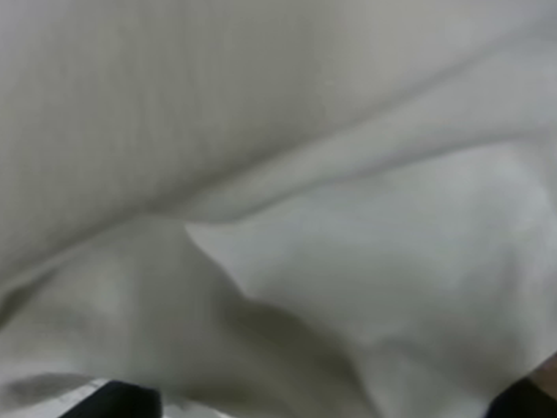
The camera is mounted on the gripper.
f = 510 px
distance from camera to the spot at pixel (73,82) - 8.3 cm
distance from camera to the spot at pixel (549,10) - 6.7 cm
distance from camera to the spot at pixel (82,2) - 7.8 cm
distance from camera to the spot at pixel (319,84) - 7.6 cm
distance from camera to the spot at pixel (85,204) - 8.9 cm
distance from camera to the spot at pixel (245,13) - 7.5 cm
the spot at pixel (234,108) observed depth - 7.9 cm
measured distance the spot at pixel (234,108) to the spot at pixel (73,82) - 2.6 cm
